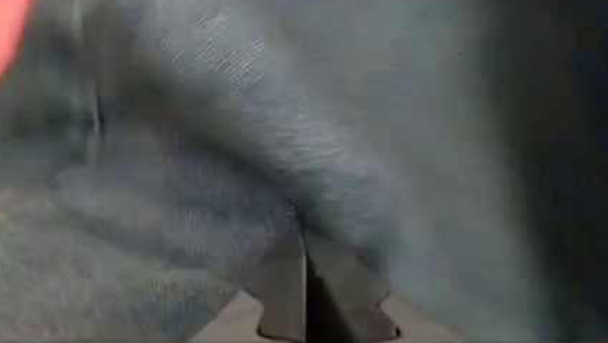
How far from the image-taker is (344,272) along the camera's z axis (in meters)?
0.082

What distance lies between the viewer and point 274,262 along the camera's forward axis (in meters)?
0.084

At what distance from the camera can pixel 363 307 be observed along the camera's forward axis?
0.226 feet

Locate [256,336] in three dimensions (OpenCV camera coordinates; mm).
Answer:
(-6, 21, 59)

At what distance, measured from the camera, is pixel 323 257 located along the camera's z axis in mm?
88

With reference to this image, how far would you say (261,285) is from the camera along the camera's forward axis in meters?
0.074

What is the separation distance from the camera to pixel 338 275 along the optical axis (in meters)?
0.080

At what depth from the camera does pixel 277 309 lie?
6.7 centimetres

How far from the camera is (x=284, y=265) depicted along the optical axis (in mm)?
84

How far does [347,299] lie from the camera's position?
72mm
